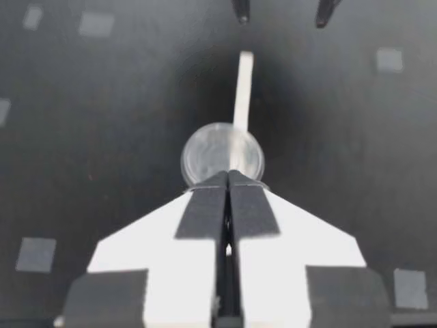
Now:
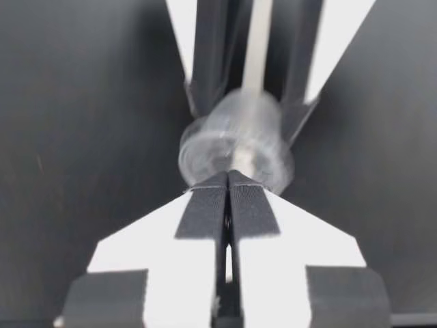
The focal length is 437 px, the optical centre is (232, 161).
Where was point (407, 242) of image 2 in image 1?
[360, 225]
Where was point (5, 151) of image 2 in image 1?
[64, 167]
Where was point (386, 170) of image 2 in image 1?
[343, 173]
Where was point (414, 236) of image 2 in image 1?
[365, 221]
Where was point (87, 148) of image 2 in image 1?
[123, 163]
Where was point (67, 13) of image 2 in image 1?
[106, 68]
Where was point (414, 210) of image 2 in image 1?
[364, 202]
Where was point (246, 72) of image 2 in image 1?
[237, 106]
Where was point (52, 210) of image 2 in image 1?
[99, 208]
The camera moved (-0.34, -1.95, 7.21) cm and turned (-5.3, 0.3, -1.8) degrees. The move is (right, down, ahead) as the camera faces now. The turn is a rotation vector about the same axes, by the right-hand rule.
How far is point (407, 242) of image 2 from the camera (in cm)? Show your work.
Same point in image 1: (360, 225)
Lens distortion: small
With the camera's turn undone = (360, 225) rotated by (5.3, -0.3, 1.8) degrees = (355, 188)
Parallax in y = 188 - 242 = -54 px
Pixels from centre = 188 - 161 = 27 px
Depth = (focal length * move down - pixels from centre * move ahead) / parallax = (437 * (-1.95) - 27 * 7.21) / (-54) = (-852.15 - 194.67) / (-54) = -1046.82 / (-54) = 19.4 cm
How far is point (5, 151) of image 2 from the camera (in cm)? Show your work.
Same point in image 1: (64, 167)
Lens distortion: small
With the camera's turn undone = (64, 167) rotated by (5.3, -0.3, 1.8) degrees = (61, 121)
Parallax in x = 61 - 5 = 56 px
Pixels from centre = 61 - 232 = -171 px
Depth = (focal length * move right - pixels from centre * move ahead) / parallax = (437 * (-0.34) - (-171) * 7.21) / 56 = (-148.58 - (-1232.91)) / 56 = 1084.33 / 56 = 19.4 cm
